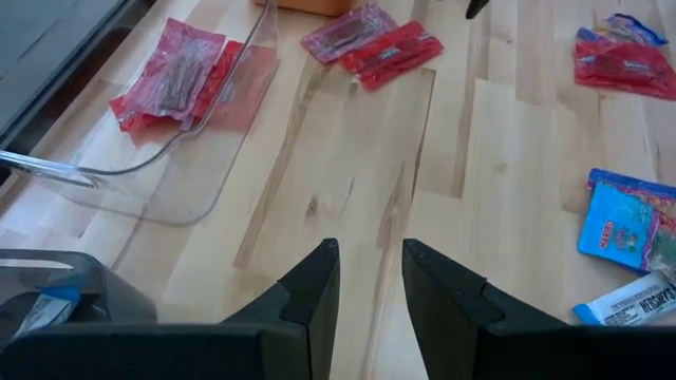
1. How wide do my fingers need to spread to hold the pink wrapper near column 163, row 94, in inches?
2.4 in
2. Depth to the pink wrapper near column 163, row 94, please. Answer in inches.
12.9 in
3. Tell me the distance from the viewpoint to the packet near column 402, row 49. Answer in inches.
15.2 in
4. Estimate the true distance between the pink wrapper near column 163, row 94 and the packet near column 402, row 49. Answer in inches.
10.2 in
